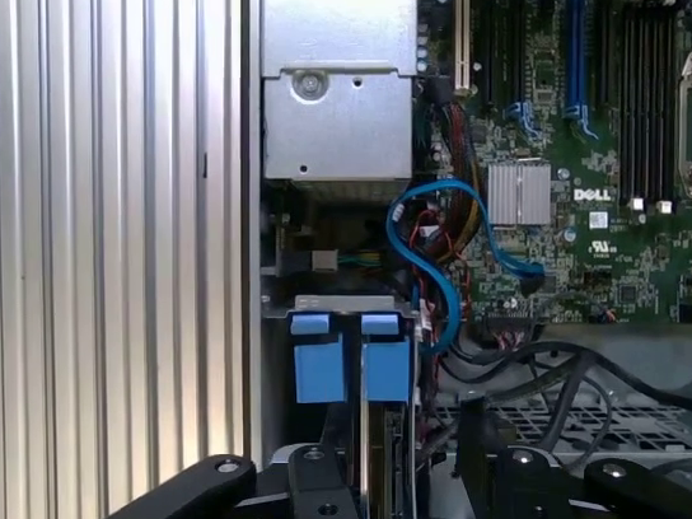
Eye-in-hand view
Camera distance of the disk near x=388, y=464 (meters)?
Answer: around 0.229 m
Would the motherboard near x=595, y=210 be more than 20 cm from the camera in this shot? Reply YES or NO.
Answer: YES
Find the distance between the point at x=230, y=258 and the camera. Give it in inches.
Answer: around 14.9 in
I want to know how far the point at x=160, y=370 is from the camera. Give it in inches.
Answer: around 15.0 in
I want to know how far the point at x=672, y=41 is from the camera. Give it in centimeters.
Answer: around 34.4 cm
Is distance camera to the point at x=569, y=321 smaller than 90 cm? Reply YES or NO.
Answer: YES
